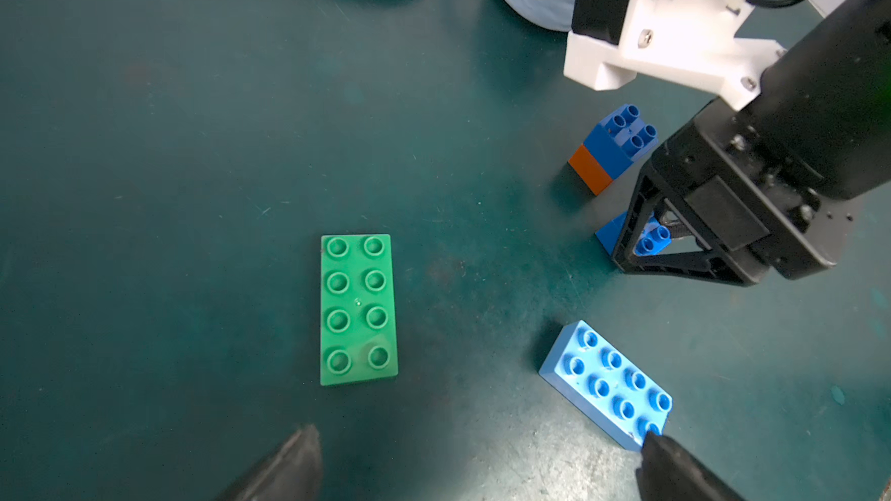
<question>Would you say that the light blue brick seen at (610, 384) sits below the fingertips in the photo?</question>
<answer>No</answer>
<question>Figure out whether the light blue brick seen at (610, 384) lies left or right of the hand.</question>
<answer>Right</answer>
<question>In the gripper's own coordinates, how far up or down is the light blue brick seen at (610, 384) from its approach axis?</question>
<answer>1.6 in down</answer>
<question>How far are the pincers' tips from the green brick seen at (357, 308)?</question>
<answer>3.4 in</answer>
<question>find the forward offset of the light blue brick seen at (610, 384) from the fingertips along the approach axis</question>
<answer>2.6 in</answer>
